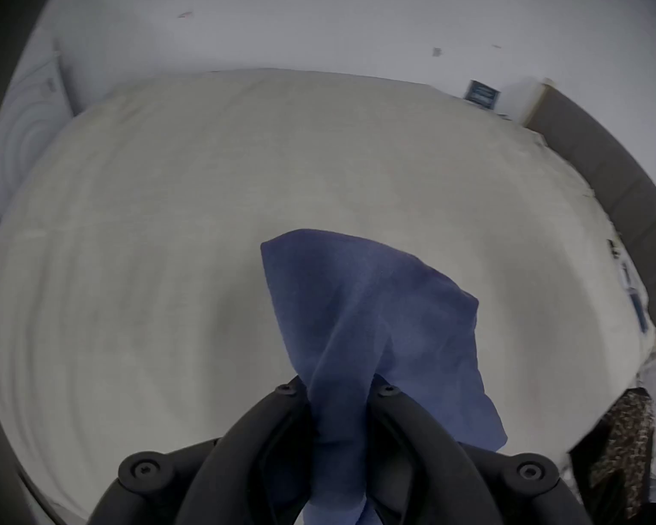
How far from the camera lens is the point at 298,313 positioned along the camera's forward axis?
0.414ft

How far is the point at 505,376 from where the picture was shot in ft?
0.702

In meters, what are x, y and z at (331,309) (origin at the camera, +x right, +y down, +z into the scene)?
(0.002, 0.024, 0.124)

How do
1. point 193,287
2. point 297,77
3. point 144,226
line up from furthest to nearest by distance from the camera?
point 297,77 > point 144,226 > point 193,287

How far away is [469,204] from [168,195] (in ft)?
1.534

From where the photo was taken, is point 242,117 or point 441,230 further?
point 242,117

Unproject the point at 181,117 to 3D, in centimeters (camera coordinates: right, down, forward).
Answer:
(-31.5, -30.9, 40.0)

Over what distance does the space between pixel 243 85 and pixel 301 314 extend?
68.7 cm

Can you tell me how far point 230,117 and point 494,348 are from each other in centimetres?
57.9

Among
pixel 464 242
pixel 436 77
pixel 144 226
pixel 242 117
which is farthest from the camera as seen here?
pixel 436 77

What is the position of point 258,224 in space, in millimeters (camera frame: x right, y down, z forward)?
(-81, -45, 275)

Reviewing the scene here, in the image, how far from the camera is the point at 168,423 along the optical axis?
156 mm

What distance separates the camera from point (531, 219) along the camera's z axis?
0.384 m

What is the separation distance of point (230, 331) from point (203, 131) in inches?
14.65

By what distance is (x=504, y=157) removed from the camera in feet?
1.687

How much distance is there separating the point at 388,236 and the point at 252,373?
0.215 meters

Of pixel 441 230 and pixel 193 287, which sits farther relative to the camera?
pixel 441 230

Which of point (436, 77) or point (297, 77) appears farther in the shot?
point (436, 77)

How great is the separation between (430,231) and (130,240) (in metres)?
0.393

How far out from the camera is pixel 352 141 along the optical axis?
39.7 cm

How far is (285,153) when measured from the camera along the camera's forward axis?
0.349 metres

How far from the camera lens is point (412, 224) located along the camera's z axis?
0.308m

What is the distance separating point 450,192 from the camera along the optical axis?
0.366 meters
